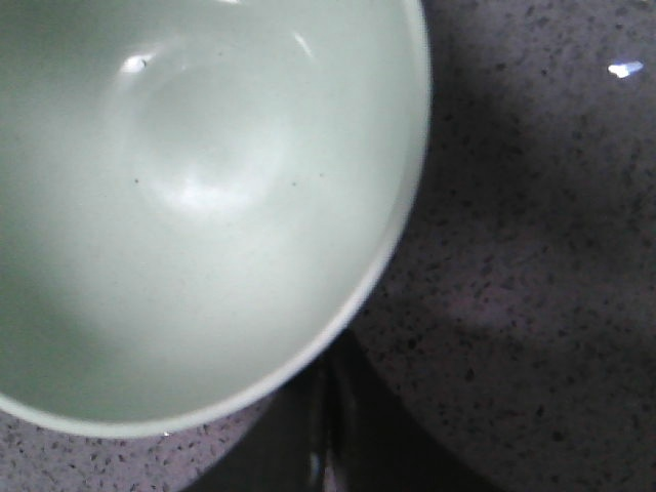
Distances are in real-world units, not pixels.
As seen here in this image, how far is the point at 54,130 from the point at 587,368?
0.16 meters

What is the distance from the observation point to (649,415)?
132mm

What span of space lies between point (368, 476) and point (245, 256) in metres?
0.09

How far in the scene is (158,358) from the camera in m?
0.12

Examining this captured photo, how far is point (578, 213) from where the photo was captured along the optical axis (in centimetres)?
13.7

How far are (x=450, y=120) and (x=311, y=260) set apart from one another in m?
0.06

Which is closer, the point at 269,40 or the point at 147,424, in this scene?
the point at 147,424

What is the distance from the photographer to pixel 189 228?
150 millimetres

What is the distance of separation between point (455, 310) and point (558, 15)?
86mm

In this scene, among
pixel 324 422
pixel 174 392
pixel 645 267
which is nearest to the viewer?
pixel 324 422

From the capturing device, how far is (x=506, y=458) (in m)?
0.14

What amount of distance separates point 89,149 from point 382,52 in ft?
0.30

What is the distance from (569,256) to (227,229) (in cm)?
9.6

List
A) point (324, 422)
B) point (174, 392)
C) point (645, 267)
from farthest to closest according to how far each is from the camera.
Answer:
point (645, 267) > point (174, 392) > point (324, 422)

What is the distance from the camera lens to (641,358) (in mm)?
133

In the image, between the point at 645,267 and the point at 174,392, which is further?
the point at 645,267

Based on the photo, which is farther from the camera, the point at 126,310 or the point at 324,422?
the point at 126,310

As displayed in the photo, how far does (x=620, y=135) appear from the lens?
0.14 meters

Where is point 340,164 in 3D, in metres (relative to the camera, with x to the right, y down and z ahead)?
(0.004, -0.018, 0.132)

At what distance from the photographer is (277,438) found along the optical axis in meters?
0.07

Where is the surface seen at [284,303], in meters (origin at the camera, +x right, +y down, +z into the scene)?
(-0.010, 0.017, 0.123)

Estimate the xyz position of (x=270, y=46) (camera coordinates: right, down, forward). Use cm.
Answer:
(-1.5, -5.3, 14.3)

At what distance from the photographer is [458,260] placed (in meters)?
0.14
